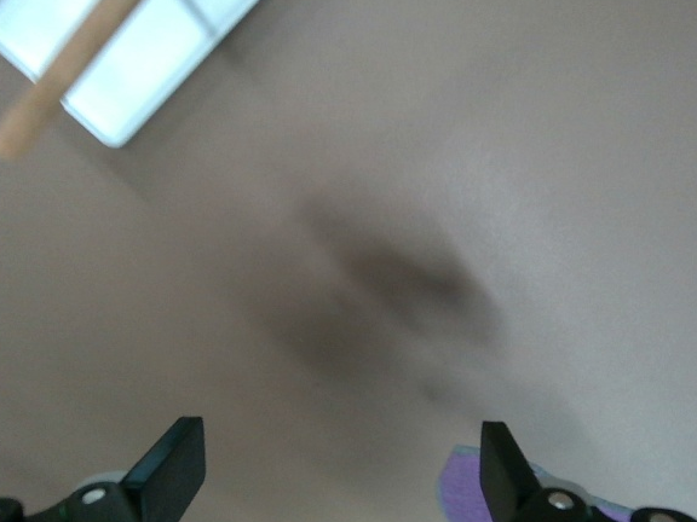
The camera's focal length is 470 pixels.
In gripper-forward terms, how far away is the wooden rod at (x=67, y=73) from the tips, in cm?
Around 6.7 cm.
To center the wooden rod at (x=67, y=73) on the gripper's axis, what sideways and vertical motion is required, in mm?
133 mm to the left / 149 mm up.
